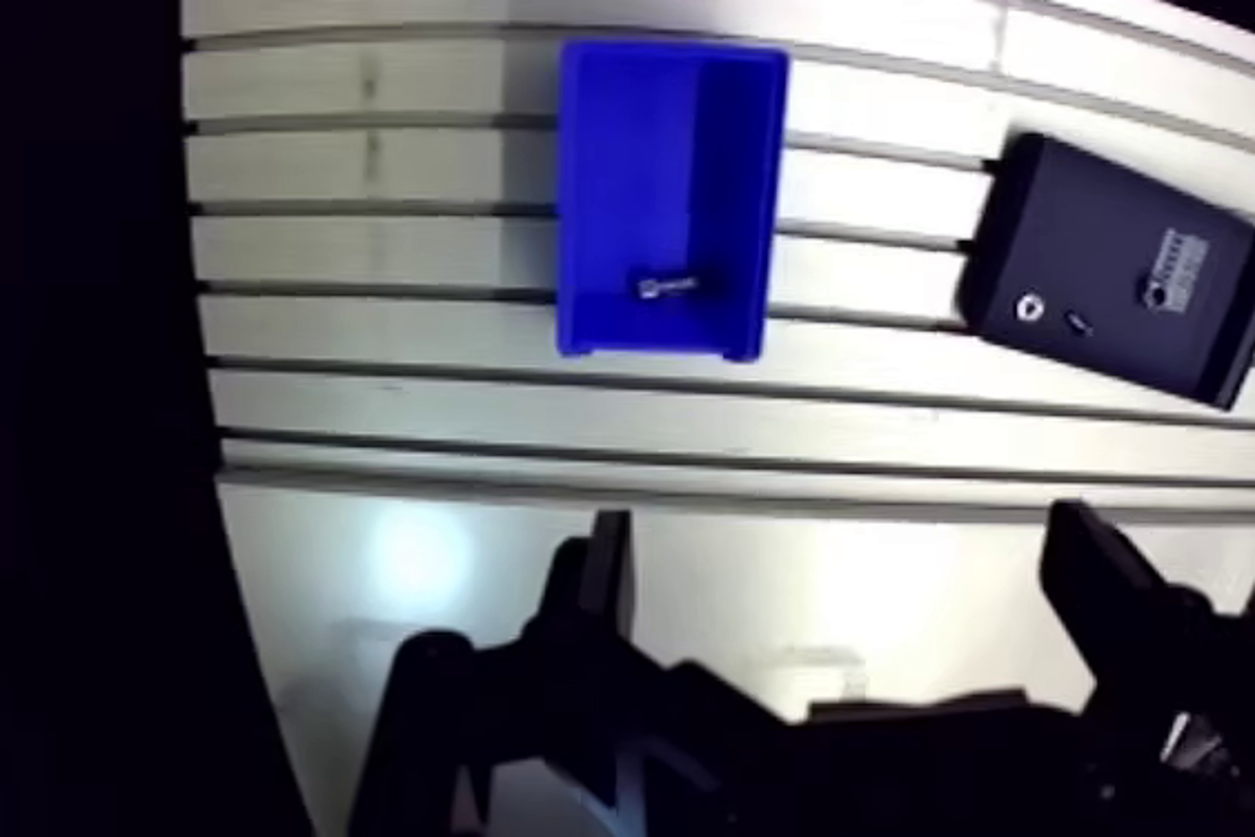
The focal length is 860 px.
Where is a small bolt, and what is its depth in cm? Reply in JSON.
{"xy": [673, 281], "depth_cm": 46.8}
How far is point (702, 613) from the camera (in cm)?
56.8
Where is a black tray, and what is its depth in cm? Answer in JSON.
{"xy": [1120, 268], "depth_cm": 47.8}
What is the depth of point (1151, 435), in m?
0.54
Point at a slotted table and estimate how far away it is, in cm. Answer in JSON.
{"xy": [641, 446], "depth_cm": 52.2}
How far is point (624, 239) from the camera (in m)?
0.46
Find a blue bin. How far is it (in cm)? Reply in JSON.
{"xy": [664, 136], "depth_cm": 43.8}
